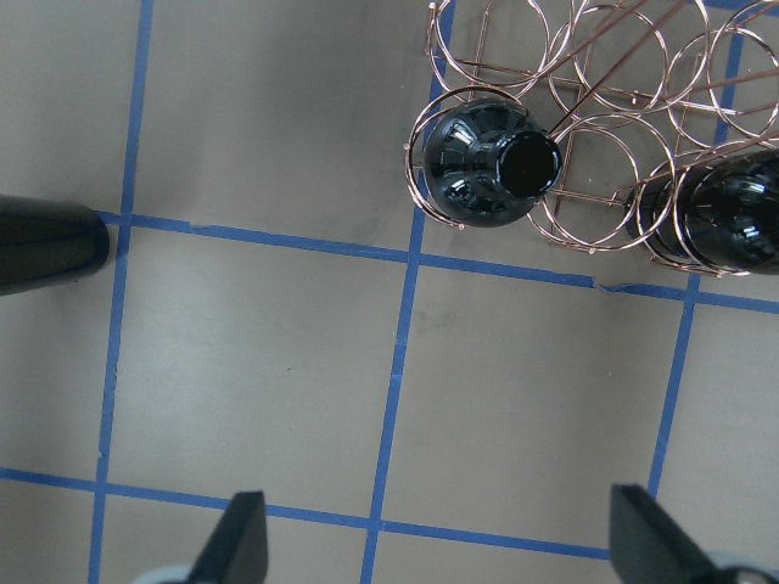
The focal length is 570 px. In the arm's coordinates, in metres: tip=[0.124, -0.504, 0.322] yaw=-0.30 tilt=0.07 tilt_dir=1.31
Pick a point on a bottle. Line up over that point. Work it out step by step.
Bottle: pixel (493, 163)
Spot straight below the gripper: (408, 342)
Offset right in the picture ≈ 0.030 m
Offset up in the picture ≈ 0.105 m
Picture right, in the arm's axes = (cos(yaw), sin(yaw)) = (cos(-0.30), sin(-0.30)) = (0.955, -0.296)
Picture up, in the arm's axes = (-sin(yaw), cos(yaw)) = (0.296, 0.955)
Move = offset right × picture right + offset up × picture up = 0.030 × (0.955, -0.296) + 0.105 × (0.296, 0.955) = (0.060, 0.091) m
Goal = tip + move = (0.124, -0.504) + (0.060, 0.091) = (0.184, -0.413) m
Length of the move = √(0.060² + 0.091²) = 0.109 m
Lined up already (within 0.02 m)? 0.109 ≥ 0.02, so no
